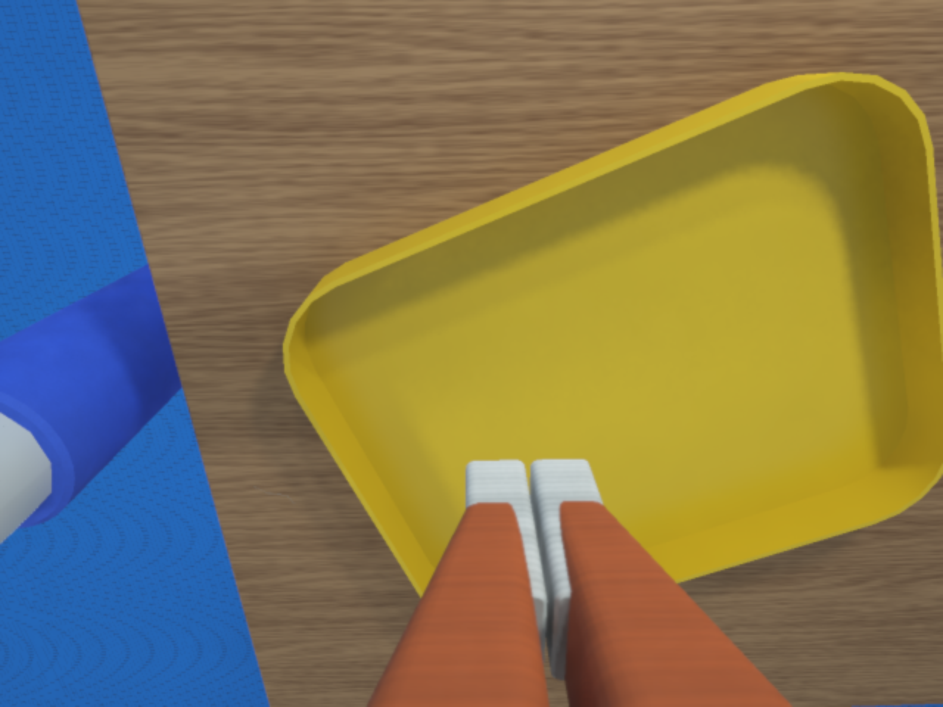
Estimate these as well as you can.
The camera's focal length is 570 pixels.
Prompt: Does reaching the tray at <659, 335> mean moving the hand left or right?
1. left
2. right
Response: 2

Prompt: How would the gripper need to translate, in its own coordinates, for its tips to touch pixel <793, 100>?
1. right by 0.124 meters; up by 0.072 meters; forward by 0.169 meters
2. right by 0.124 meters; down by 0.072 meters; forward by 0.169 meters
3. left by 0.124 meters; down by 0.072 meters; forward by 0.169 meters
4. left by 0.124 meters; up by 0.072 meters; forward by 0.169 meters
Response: 1

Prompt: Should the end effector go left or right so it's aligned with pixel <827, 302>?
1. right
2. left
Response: 1

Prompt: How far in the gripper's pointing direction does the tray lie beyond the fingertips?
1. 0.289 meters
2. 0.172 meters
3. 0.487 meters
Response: 2

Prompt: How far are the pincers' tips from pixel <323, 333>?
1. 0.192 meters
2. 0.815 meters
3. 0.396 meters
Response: 1

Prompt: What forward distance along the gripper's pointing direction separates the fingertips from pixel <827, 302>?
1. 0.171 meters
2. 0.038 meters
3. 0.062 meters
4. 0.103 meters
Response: 1

